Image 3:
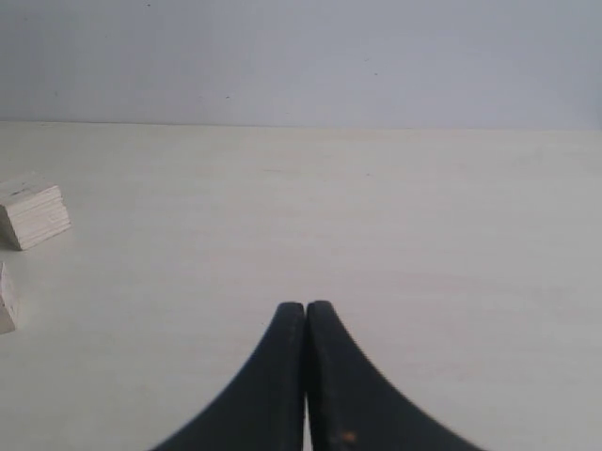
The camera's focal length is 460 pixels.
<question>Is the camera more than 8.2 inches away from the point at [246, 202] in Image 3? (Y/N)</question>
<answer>Y</answer>
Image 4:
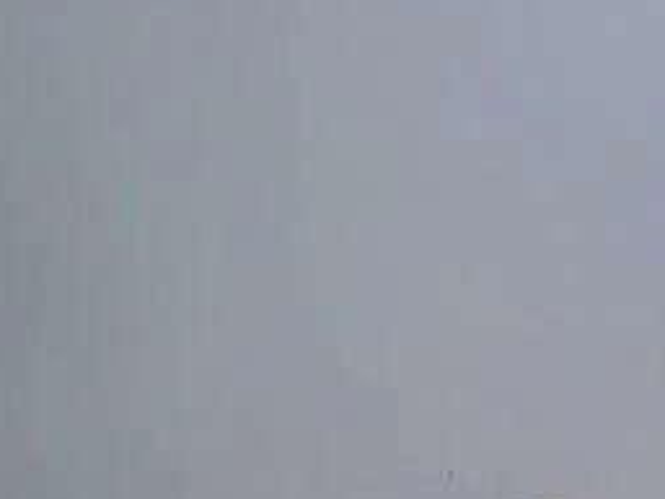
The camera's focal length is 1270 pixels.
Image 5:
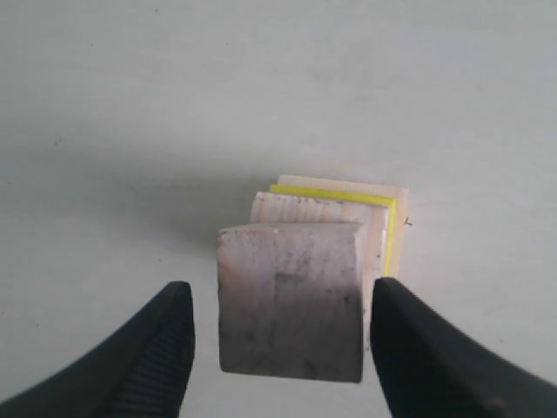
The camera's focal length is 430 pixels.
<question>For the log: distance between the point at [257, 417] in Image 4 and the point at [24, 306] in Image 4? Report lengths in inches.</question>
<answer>They're about 5.5 inches apart.</answer>
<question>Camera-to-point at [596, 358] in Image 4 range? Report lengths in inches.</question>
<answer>28.8 inches, roughly.</answer>
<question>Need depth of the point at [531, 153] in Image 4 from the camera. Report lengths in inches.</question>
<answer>Maybe 26.8 inches.</answer>
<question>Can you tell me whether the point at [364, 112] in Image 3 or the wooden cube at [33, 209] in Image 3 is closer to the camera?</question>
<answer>The wooden cube at [33, 209] in Image 3 is closest.</answer>
